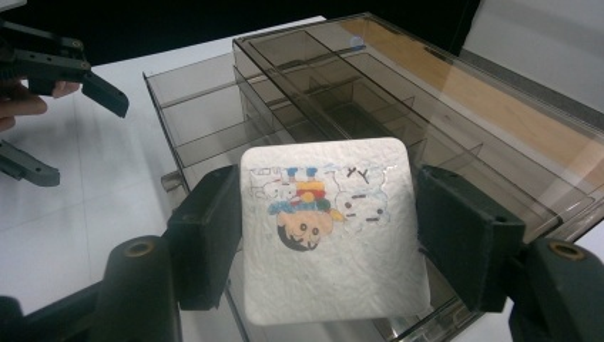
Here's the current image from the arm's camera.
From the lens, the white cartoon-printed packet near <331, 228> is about 86mm away.
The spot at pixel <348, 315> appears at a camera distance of 81mm.
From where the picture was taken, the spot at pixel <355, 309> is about 81mm away.
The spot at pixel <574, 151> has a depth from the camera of 165mm.
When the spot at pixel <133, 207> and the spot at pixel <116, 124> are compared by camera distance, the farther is the spot at pixel <116, 124>.
